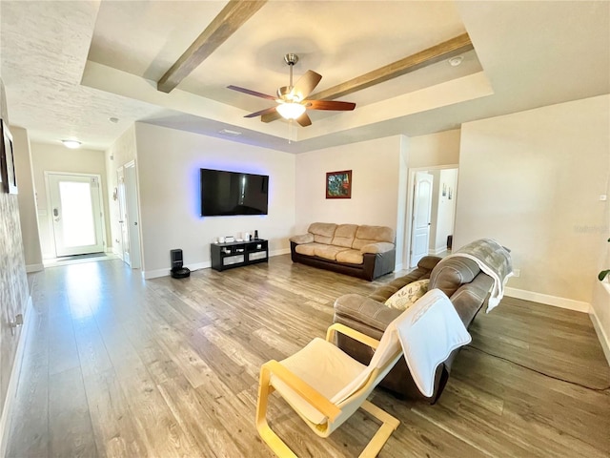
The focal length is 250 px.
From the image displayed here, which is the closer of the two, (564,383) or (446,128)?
(564,383)

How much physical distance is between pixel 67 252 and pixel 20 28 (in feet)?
19.7

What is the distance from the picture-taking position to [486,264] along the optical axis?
198 cm

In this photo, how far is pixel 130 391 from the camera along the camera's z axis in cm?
184

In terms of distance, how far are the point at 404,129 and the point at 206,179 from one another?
382 centimetres

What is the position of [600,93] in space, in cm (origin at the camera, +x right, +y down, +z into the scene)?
(341, -157, 291)

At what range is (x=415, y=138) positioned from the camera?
16.1 ft

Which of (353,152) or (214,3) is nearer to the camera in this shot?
(214,3)

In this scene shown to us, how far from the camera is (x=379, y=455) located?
54.7 inches

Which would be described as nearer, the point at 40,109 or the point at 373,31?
the point at 373,31

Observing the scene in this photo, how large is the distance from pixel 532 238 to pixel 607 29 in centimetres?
248

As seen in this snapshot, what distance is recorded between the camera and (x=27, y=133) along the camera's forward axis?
15.0 feet

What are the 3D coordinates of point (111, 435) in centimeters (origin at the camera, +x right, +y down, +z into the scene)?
(-115, 123, 150)

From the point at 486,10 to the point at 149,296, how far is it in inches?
184

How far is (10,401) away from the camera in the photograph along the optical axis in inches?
64.6

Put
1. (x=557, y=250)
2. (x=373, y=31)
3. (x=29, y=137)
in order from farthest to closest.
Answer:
(x=29, y=137), (x=557, y=250), (x=373, y=31)

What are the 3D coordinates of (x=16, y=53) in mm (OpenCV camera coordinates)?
(-2579, -1565, 2256)

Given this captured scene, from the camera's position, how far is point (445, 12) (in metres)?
2.16

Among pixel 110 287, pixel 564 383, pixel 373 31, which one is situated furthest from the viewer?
pixel 110 287

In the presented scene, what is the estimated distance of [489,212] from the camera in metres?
3.83

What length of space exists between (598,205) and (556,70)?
1.81 metres

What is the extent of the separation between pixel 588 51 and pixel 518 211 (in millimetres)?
2031

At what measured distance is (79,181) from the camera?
629 centimetres
